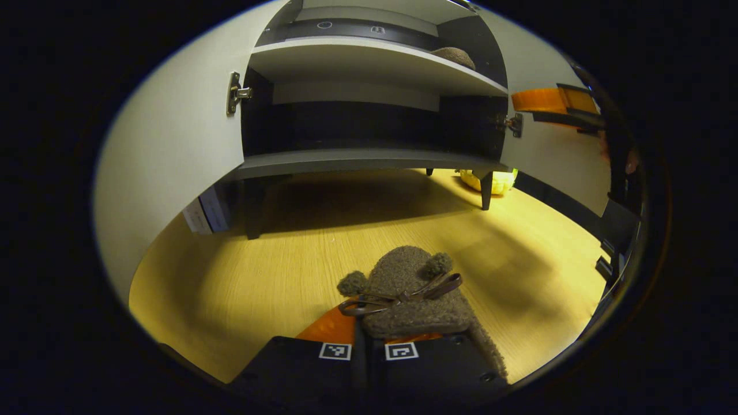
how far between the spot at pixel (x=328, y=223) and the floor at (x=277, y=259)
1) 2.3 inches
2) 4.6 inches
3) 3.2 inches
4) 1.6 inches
2) 4.6 inches
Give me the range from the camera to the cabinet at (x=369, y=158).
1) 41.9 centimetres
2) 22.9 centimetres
2) 22.9 centimetres
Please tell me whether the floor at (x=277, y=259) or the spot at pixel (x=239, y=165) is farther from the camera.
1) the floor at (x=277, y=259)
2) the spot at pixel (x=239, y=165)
1) the floor at (x=277, y=259)
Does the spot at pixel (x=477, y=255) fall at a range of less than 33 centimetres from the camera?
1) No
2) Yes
2) Yes
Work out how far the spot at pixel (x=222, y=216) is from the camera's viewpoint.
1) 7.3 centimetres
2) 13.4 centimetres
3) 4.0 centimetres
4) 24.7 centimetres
4) 24.7 centimetres
